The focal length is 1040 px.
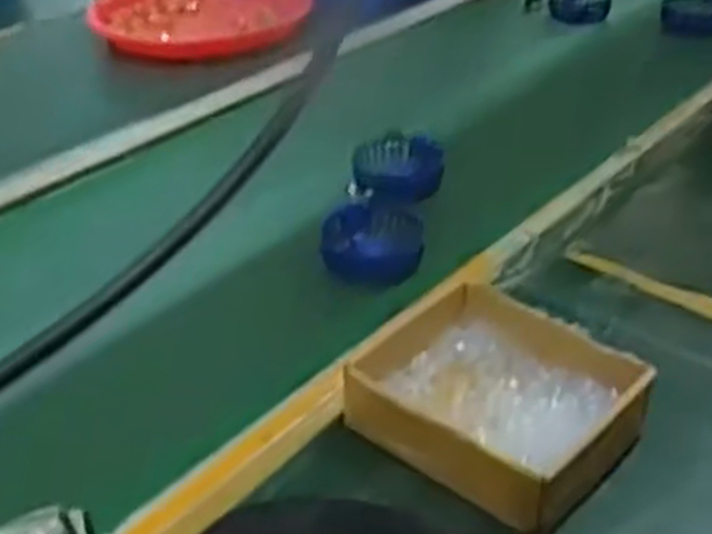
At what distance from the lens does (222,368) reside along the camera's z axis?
86.3 cm

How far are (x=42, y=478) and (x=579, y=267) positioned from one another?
44.7cm

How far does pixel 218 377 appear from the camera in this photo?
0.86 meters

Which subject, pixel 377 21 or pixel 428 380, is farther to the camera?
pixel 377 21

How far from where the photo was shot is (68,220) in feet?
3.06

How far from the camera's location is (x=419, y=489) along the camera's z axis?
0.65 meters

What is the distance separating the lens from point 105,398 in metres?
0.84

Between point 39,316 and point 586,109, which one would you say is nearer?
point 39,316

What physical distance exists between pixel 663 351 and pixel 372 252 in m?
0.24

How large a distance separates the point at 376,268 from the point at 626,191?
0.24m

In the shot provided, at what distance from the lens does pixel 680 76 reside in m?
1.18

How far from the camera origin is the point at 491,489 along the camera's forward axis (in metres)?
0.60

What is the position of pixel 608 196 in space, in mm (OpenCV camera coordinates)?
(222, -62, 901)

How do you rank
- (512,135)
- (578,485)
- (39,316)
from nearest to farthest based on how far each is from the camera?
(578,485)
(39,316)
(512,135)

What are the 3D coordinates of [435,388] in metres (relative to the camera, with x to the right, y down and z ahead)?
(0.054, 0.083, 0.705)

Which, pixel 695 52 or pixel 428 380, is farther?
pixel 695 52

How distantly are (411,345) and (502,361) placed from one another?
65 millimetres

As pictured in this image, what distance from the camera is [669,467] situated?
65.8 centimetres

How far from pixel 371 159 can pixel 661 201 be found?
266 mm

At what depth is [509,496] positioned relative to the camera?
596 mm

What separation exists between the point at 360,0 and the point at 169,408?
64.0 centimetres

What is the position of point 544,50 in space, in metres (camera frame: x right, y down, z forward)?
(0.224, -0.257, 1.222)

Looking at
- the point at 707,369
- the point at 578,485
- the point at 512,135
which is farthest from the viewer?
the point at 512,135
